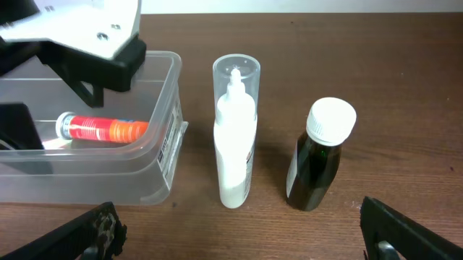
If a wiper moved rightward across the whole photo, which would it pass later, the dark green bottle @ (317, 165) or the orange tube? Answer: the dark green bottle
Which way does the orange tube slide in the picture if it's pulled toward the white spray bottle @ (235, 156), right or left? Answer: right
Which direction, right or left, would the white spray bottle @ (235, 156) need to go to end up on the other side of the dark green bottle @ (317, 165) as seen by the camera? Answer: right
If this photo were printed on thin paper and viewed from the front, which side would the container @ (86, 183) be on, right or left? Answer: left
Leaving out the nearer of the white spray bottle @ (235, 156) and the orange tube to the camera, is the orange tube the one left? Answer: yes
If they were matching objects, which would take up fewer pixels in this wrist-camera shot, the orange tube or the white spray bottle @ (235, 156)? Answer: the orange tube
